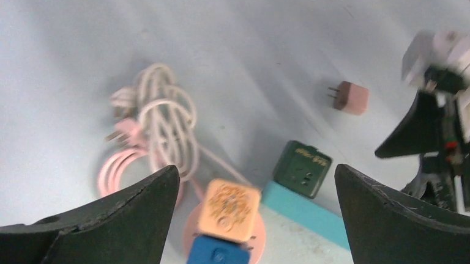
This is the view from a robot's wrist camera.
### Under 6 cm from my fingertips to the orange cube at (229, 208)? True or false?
false

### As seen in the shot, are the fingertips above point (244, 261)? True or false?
true

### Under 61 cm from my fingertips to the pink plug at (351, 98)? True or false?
true

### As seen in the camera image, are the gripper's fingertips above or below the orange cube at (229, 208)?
above

